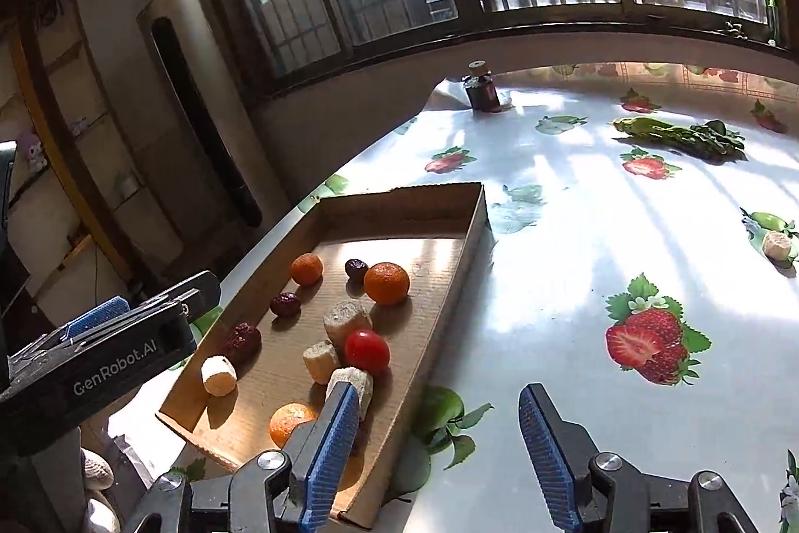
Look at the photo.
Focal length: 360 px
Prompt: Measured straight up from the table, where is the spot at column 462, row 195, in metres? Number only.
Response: 0.024

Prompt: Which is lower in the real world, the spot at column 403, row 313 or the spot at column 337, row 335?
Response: spot at column 403, row 313

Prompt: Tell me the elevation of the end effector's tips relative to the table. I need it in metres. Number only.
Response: 0.077

